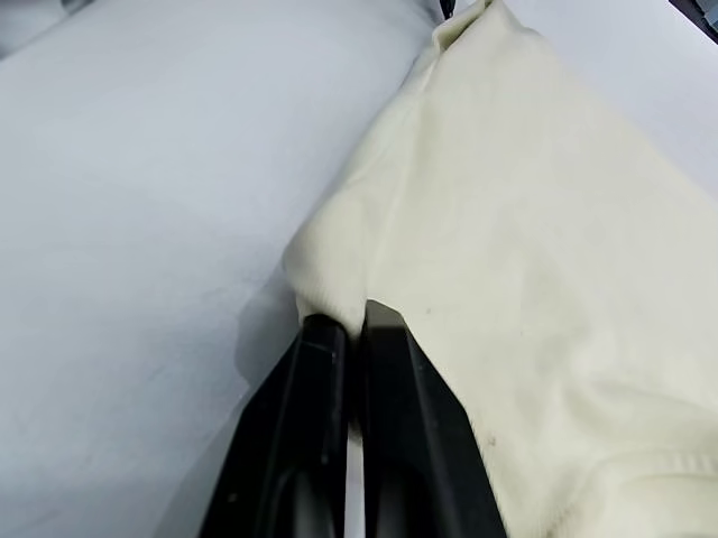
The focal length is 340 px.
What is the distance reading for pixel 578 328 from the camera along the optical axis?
0.433 feet

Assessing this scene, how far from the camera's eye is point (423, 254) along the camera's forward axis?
12.2cm

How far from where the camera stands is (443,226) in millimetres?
129

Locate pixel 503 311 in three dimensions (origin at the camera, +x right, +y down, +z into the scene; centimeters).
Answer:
(5.3, 0.8, 12.6)

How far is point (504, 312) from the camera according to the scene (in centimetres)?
12.6

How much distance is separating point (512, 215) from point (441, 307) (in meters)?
0.058

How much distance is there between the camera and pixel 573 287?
139 mm

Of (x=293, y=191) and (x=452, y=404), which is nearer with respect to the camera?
(x=452, y=404)

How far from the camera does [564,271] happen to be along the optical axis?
0.461 feet

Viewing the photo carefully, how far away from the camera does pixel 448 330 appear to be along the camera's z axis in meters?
0.115

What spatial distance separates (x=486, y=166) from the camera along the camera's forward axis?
0.152 meters

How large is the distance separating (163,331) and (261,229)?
0.044 meters

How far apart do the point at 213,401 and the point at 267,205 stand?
6.7cm

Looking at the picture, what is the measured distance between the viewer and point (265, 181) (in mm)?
125

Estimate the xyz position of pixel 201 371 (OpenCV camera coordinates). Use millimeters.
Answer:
(-43, 23, 93)

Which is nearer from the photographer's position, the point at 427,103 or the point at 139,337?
the point at 139,337

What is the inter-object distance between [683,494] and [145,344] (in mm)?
202

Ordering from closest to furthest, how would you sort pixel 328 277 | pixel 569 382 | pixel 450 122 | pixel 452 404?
pixel 452 404, pixel 328 277, pixel 569 382, pixel 450 122

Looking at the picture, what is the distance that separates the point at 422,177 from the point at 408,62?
90 millimetres

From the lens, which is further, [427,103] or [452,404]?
[427,103]

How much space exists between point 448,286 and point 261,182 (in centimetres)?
7.7

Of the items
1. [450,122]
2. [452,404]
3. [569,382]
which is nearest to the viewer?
[452,404]

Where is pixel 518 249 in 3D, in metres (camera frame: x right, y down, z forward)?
(0.064, -0.016, 0.137)
